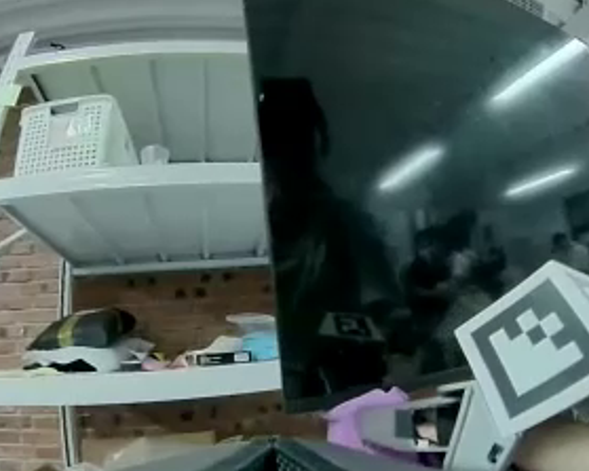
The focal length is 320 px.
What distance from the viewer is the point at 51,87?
79.8cm

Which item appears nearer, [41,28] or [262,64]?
[262,64]

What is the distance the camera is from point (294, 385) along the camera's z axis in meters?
0.254

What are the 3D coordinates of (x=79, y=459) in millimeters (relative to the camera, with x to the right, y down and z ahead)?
(-780, 797, 836)

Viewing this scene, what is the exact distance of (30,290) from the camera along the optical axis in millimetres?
1040

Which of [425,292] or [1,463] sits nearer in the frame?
[425,292]

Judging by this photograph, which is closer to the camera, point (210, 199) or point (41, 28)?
point (210, 199)

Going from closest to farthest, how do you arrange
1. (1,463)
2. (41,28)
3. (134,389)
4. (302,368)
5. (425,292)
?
(302,368) → (425,292) → (134,389) → (1,463) → (41,28)

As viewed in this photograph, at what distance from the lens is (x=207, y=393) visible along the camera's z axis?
19.95 inches

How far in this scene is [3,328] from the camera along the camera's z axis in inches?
37.33

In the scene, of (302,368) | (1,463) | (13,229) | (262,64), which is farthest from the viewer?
(13,229)

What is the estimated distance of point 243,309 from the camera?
48.83 inches

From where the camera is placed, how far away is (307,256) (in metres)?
0.288

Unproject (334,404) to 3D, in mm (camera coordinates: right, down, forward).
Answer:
(37, 145, 253)

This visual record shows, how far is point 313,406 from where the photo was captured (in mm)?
250

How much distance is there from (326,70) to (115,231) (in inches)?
30.50

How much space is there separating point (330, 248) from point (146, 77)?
34.97 inches

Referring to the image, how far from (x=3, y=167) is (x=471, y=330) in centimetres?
186.4

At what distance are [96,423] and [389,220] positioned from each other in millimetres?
1259

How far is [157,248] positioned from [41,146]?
1.720 feet

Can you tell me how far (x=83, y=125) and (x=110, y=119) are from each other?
2.63 inches

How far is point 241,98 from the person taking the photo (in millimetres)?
1031

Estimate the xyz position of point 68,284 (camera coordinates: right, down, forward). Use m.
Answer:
(-0.836, 0.160, 1.013)
